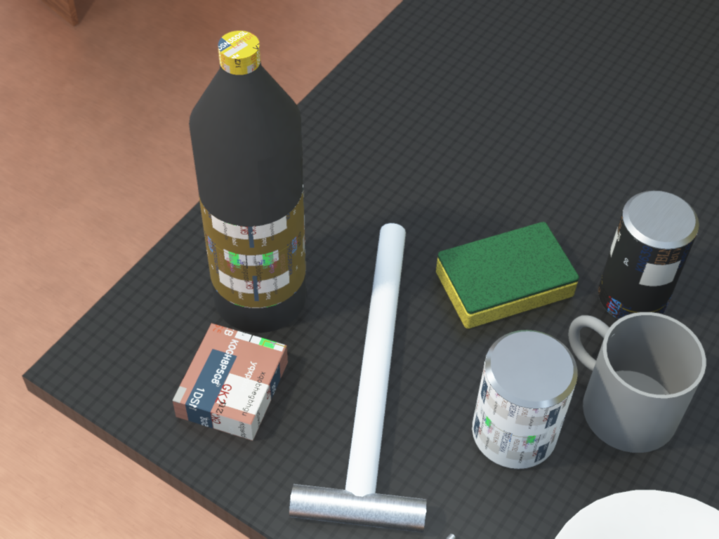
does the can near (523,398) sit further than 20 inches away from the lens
Yes
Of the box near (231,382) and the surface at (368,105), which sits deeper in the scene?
surface at (368,105)
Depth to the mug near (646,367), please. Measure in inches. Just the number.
39.7
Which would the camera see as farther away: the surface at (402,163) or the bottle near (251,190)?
surface at (402,163)
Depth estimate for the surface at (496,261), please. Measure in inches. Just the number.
41.7
